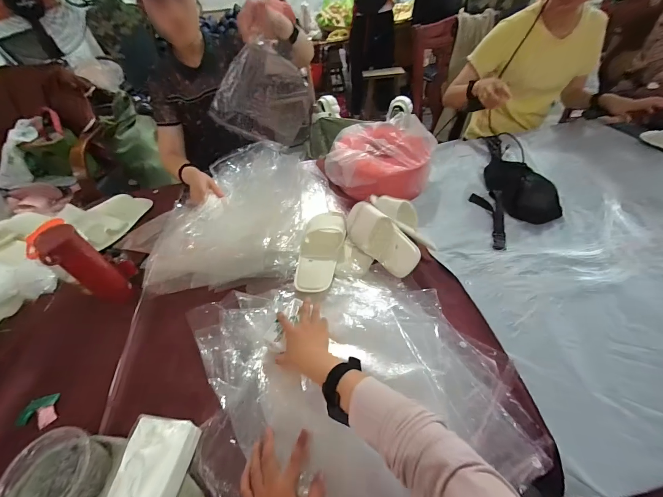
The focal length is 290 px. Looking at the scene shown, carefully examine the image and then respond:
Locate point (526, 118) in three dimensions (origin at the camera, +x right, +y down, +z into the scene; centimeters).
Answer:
(69.0, -45.9, 101.4)

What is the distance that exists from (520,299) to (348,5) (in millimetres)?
2384

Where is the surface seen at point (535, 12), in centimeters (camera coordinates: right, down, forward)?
(61.9, -71.8, 87.2)

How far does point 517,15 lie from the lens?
2.936 ft

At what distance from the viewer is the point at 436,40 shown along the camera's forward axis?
120.7cm

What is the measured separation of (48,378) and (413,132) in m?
1.016

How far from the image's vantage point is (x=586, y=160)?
2.954 ft

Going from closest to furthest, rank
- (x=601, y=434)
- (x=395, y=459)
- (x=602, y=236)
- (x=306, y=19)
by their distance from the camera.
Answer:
(x=395, y=459) → (x=601, y=434) → (x=602, y=236) → (x=306, y=19)

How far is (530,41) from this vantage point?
0.916m

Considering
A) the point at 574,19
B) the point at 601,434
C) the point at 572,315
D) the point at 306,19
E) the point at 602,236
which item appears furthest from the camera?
the point at 306,19

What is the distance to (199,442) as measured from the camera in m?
0.471

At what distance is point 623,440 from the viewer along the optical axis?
1.451 feet

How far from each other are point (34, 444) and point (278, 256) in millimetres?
499

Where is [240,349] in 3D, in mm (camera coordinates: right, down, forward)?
(-179, 198, 563)

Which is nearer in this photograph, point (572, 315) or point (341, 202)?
point (572, 315)

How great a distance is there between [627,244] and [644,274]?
8.6 centimetres

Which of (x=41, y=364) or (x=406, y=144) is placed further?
(x=406, y=144)

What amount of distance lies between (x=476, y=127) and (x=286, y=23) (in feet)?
2.599

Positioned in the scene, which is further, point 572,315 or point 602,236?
point 602,236

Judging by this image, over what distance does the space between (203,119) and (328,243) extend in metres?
0.642

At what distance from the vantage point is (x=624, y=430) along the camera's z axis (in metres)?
0.447

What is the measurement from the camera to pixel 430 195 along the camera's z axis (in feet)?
2.812

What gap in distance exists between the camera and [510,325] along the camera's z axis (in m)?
0.573
